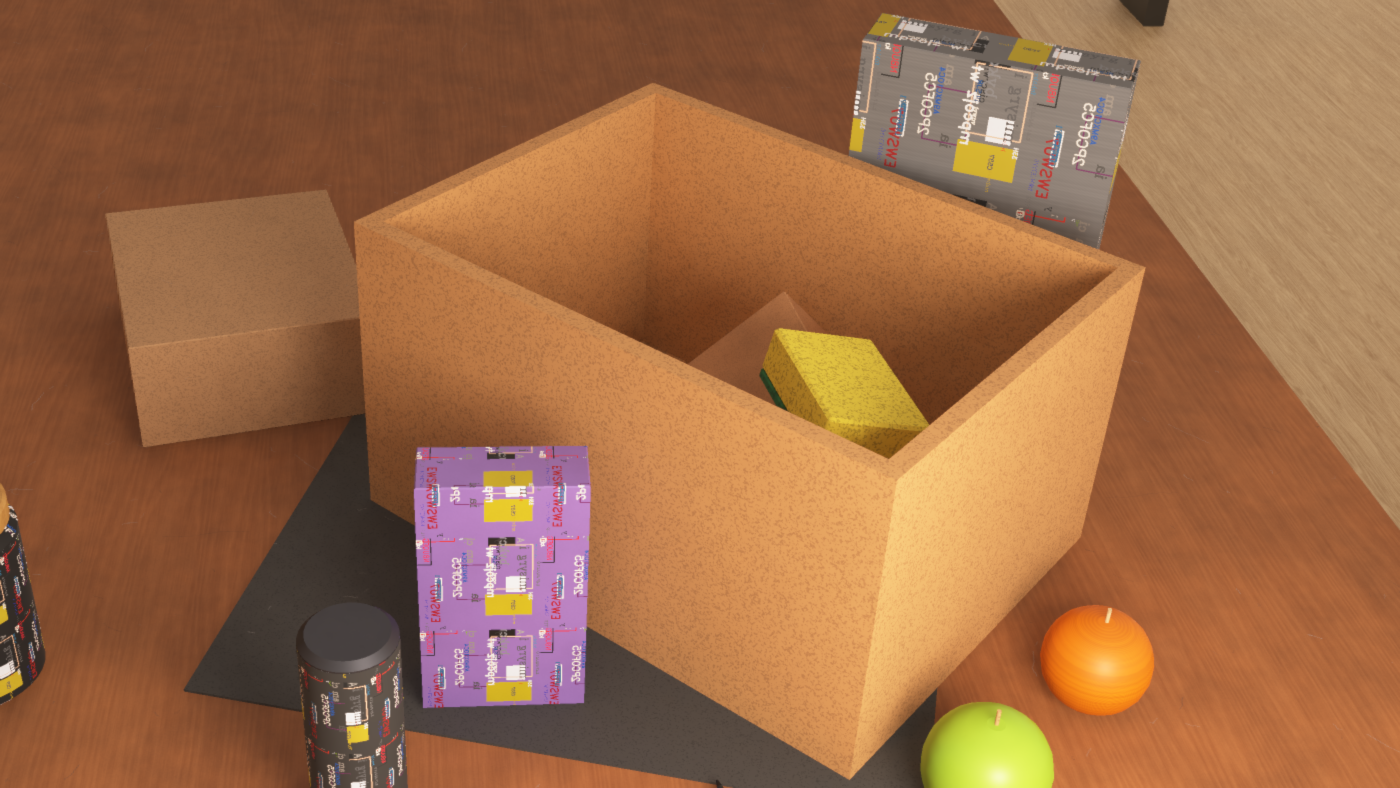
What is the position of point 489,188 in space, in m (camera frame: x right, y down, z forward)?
(-0.141, -0.138, 1.128)

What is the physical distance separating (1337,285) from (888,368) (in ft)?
7.867

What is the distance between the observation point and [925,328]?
3.869 feet

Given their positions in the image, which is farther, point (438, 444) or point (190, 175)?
point (190, 175)

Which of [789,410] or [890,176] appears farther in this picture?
[890,176]

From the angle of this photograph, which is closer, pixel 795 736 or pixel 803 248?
pixel 795 736

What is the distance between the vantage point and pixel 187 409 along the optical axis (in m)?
1.204

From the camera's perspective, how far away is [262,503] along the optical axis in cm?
116.8

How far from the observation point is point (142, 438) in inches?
47.41

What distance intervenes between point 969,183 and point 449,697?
496 mm

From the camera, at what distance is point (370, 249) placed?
105.4 cm

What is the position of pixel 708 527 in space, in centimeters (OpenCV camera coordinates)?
(0.5, 7.7, 96.8)

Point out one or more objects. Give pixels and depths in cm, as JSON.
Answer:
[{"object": "box", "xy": [502, 574], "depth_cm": 96.0}]

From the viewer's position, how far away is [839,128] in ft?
5.684

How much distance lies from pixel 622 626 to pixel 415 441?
0.188m

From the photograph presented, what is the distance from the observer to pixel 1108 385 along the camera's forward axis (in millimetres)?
1101

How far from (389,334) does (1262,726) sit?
602 millimetres

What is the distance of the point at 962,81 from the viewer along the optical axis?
1130 mm
